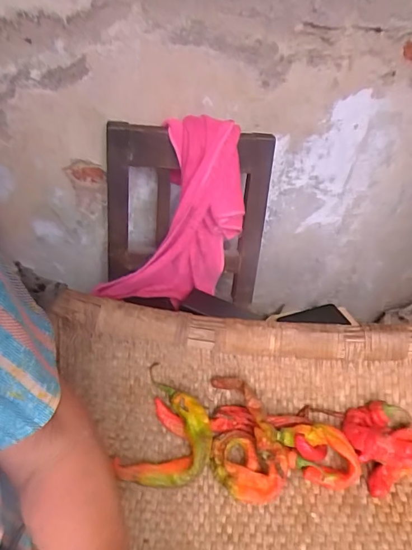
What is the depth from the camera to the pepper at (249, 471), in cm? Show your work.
Opposite edges: (212, 466), (288, 466)
Actual span parallel to the image plane ≈ 8.1 cm
Span in pixels = 288 - 212 = 76 px
Focal length ≈ 440 px
Distance = focal length × actual span / span in pixels = 440 × 8.1 / 76 = 46.9 cm
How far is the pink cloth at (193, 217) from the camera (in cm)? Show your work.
Opposite edges: (227, 121), (152, 297)
Actual span parallel to the image plane ≈ 29.3 cm
Span in pixels = √((227 - 152)² + (297 - 121)²) = 191 px
Distance = focal length × actual span / span in pixels = 440 × 29.3 / 191 = 67.5 cm
